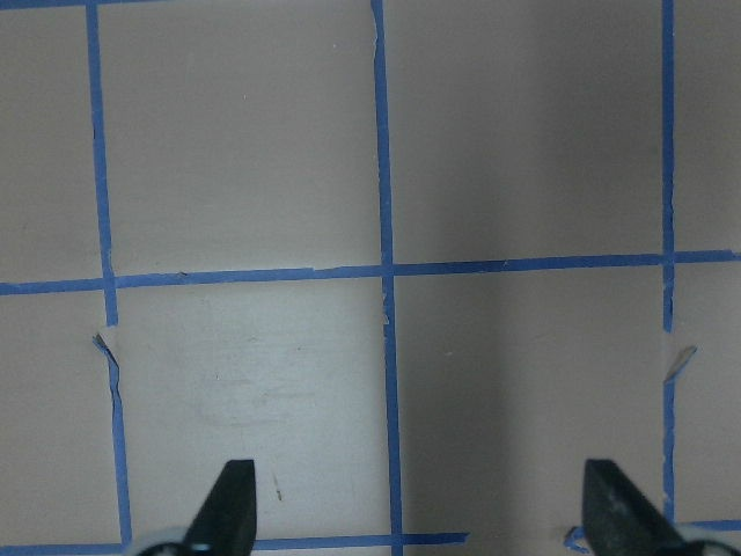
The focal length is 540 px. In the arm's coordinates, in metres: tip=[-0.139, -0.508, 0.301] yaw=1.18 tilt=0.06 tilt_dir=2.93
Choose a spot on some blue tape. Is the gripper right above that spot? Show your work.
Blue tape: at (114, 371)
Going straight down, the gripper lands at: (392, 328)
Error right in the picture ≈ -0.243 m
Error up in the picture ≈ -0.036 m
Picture right, in the arm's axes = (cos(yaw), sin(yaw)) = (cos(1.18), sin(1.18)) = (0.381, 0.925)
Picture up, in the arm's axes = (-sin(yaw), cos(yaw)) = (-0.925, 0.381)
Move = error right * picture right + error up * picture up = -0.243 * (0.381, 0.925) + (-0.036) * (-0.925, 0.381) = (-0.059, -0.238) m
Target = tip + move = (-0.139, -0.508) + (-0.059, -0.238) = (-0.198, -0.746) m
Distance to move = sqrt((-0.059)^2 + (-0.238)^2) = 0.245 m
Lined up (within 0.02 m)? 0.245 >= 0.02, so no
